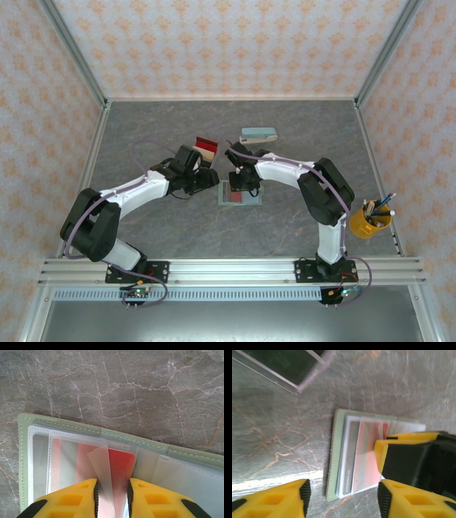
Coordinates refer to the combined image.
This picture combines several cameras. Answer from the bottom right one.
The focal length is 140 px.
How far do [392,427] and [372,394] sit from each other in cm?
6.0

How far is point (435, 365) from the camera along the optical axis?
8.97 inches

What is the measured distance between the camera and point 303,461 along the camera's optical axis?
0.450ft

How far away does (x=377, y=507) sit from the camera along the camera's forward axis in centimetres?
21.9

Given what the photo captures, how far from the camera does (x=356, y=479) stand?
0.166 metres

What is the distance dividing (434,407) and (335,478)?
0.744 ft

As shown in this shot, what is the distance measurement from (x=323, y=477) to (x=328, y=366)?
0.116 meters

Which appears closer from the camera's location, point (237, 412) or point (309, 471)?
point (237, 412)

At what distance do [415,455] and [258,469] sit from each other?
0.445 feet

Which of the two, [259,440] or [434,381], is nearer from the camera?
[259,440]

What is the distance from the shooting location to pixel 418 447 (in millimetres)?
116

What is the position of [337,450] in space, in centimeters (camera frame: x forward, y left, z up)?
(14.6, 0.5, -1.7)

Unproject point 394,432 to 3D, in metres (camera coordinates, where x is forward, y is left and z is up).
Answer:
(0.199, -0.076, 0.003)

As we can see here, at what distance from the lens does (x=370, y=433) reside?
0.166 meters

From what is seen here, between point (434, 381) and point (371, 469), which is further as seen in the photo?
point (434, 381)

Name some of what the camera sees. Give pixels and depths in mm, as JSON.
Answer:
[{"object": "red card", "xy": [369, 455], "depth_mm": 172}, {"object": "dark grey card", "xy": [353, 455], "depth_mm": 157}]

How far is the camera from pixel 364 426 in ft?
0.518

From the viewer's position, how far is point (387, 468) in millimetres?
143
